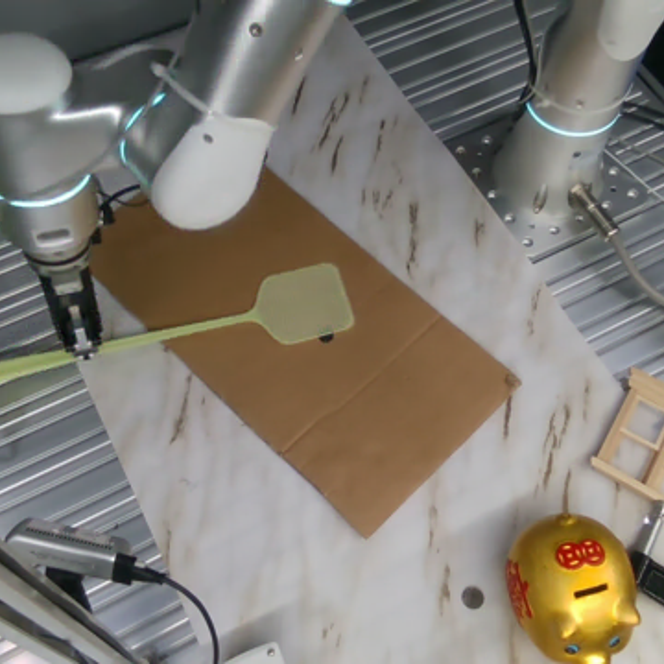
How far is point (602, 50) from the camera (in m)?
0.953
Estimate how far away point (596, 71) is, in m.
0.982
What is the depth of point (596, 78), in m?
0.991
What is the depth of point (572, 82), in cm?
100.6
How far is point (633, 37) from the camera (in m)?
0.940
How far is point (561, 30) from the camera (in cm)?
97.7
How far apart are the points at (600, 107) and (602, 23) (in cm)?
14.2
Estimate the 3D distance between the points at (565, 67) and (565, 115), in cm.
7.0
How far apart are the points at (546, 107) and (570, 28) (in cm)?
11.7
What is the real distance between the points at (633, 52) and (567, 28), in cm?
8.1
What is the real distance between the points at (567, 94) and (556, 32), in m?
0.075
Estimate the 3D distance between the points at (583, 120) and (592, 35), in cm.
13.3
